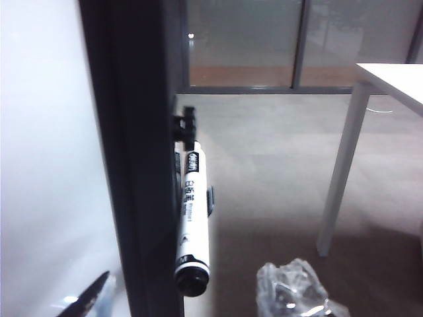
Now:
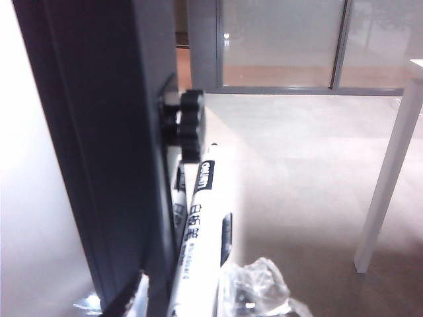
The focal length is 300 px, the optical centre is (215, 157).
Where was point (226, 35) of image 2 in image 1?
[190, 36]
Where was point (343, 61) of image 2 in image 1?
[302, 62]
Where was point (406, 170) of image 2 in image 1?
[360, 161]
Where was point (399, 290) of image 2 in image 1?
[356, 270]
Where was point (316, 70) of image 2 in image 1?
[278, 71]
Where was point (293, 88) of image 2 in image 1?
[257, 87]
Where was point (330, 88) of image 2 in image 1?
[291, 87]
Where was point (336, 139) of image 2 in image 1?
[298, 135]
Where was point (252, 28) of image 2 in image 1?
[216, 29]
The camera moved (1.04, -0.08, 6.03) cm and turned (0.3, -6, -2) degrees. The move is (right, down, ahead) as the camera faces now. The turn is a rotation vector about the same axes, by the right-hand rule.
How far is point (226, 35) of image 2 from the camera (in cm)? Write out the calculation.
In image 1: (190, 36)
Lens distortion: small
Without the rotation = (190, 36) rotated by (-0.3, 6, 2) degrees = (226, 38)
Parallax in y = 38 - 35 = 3 px, too small to triangulate
Depth by eye: about 257.7 cm
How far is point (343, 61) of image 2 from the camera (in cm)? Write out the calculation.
In image 1: (302, 62)
Lens distortion: small
Without the rotation = (302, 62) rotated by (-0.3, 6, 2) degrees = (340, 64)
Parallax in x = 340 - 343 = -3 px, too small to triangulate
Depth by eye: about 259.6 cm
